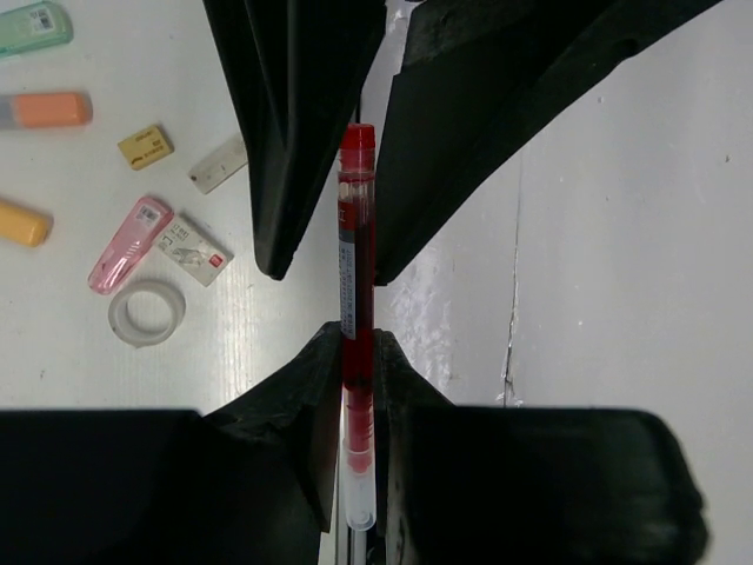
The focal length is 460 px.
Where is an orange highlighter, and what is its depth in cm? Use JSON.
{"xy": [42, 108], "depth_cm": 32.8}
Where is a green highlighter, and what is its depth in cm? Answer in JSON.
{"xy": [38, 26], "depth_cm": 32.4}
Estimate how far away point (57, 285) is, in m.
0.36
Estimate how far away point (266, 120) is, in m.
0.11
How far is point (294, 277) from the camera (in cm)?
39.1
